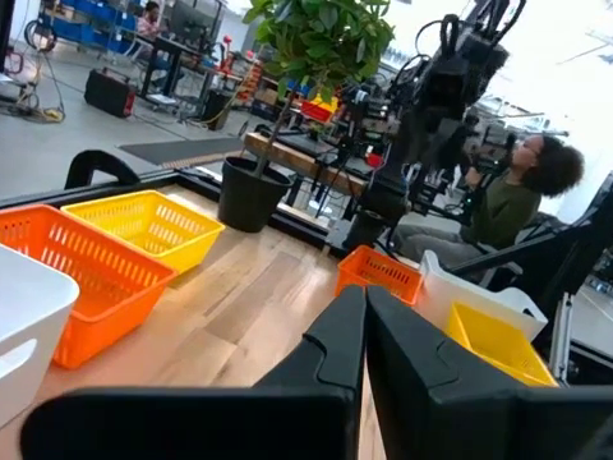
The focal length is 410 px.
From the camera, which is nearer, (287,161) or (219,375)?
(219,375)

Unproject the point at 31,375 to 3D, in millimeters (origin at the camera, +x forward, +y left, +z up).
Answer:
(257, 165, -87)

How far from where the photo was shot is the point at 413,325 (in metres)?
0.078

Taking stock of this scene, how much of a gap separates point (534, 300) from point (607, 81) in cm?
399.6

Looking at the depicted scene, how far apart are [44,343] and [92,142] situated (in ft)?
11.517

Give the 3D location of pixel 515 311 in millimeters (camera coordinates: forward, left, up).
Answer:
(592, -310, -121)

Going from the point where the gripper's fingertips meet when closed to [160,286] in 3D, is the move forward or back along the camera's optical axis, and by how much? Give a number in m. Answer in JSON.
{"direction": "forward", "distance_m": 0.260}

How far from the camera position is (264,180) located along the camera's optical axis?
67.2 centimetres

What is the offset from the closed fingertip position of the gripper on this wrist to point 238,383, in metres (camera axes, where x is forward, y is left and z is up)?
(0.259, 0.077, -0.116)

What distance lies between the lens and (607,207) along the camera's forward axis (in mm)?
661

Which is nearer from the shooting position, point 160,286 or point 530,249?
point 160,286

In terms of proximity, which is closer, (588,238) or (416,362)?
(416,362)

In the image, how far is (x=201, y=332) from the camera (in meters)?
0.414

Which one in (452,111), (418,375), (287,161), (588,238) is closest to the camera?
(418,375)

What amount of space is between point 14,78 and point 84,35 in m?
1.219

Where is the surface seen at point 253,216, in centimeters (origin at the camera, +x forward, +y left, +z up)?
(69.7, 8.7, 2.2)

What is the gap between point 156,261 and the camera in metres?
0.389

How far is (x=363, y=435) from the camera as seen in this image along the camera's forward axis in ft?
1.182

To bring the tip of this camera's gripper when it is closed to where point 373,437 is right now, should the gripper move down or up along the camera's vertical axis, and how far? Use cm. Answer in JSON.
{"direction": "down", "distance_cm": 16.4}

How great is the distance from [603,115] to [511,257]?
395.4 centimetres

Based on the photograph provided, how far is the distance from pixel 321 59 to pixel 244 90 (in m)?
4.367

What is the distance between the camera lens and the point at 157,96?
4.873 metres

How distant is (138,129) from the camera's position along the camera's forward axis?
4.098m

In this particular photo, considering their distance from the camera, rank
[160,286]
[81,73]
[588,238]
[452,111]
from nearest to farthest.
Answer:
[160,286]
[452,111]
[588,238]
[81,73]

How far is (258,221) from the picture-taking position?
0.710 meters

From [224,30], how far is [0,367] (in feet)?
15.793

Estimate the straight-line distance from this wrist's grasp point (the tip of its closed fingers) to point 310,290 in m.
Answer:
0.490
